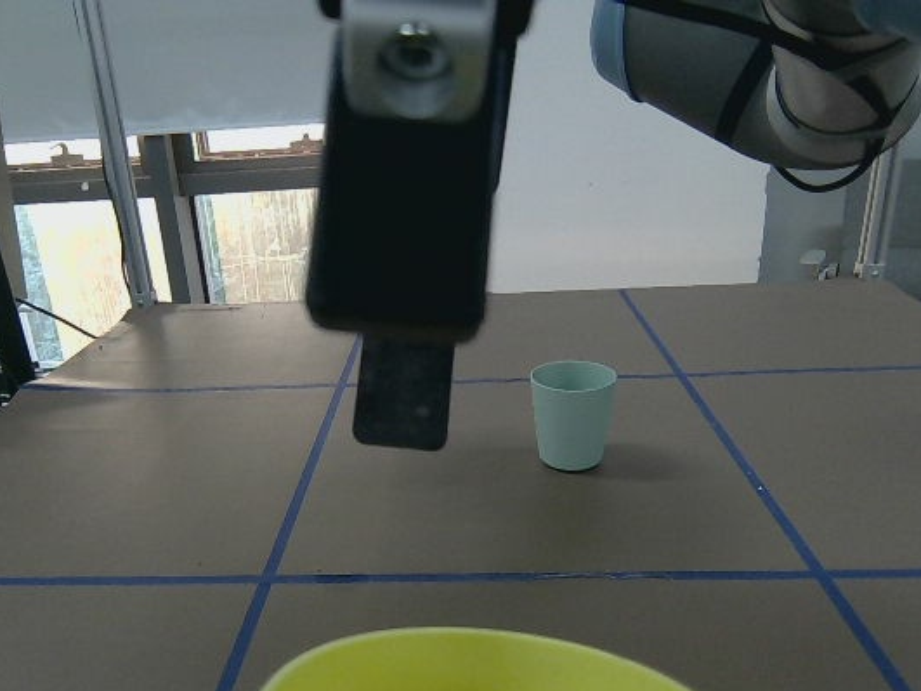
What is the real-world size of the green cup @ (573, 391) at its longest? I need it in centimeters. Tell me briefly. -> At full length, the green cup @ (573, 391) measures close to 10.5 cm.
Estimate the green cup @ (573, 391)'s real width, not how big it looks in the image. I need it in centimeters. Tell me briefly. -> The green cup @ (573, 391) measures 6.6 cm across.
